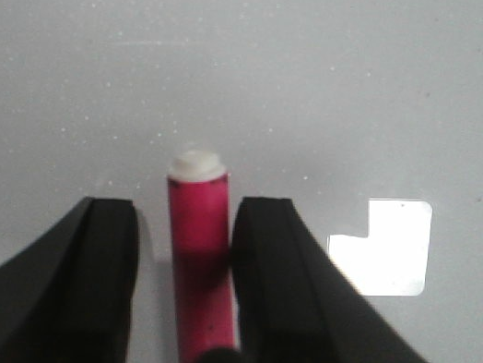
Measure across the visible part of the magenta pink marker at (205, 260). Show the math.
Actual size ≈ 1.4 cm
Edge pixels: (172, 262), (228, 259)
Size in the image = √((228 - 172)² + (262 - 259)²) = 56 px
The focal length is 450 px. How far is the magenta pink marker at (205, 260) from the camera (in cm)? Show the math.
Depth = focal length × actual size / size in the image = 450 × 1.4 / 56 = 11.2 cm
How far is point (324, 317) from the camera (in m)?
0.073
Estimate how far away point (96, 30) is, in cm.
11.8
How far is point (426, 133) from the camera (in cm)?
12.2
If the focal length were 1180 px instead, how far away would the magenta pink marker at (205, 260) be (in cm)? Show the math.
Depth = focal length × actual size / size in the image = 1180 × 1.4 / 56 = 29.5 cm
